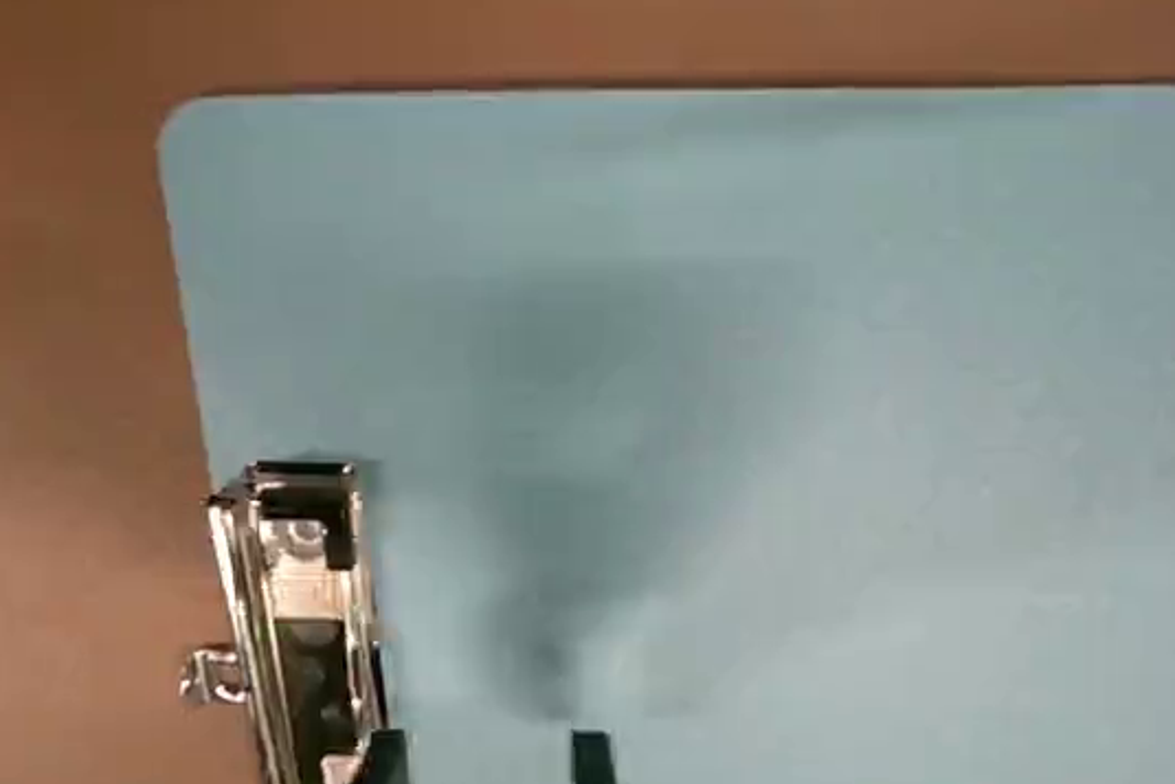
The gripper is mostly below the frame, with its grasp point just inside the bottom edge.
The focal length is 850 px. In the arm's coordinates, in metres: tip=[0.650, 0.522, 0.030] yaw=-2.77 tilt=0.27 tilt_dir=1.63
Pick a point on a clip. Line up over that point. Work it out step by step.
Clip: at (286, 620)
Where the gripper would land: (507, 700)
Gap right in the picture ≈ -0.040 m
Gap up in the picture ≈ 0.023 m
Picture right, in the arm's axes = (cos(yaw), sin(yaw)) = (cos(-2.77), sin(-2.77)) = (-0.932, -0.363)
Picture up, in the arm's axes = (-sin(yaw), cos(yaw)) = (0.363, -0.932)
Move = gap right * picture right + gap up * picture up = -0.040 * (-0.932, -0.363) + 0.023 * (0.363, -0.932) = (0.046, -0.007) m
Goal = tip + move = (0.650, 0.522) + (0.046, -0.007) = (0.696, 0.515) m
Distance to move = sqrt(0.046^2 + (-0.007)^2) = 0.047 m
Lined up before the move (within 0.02 m)? 0.047 >= 0.02, so no
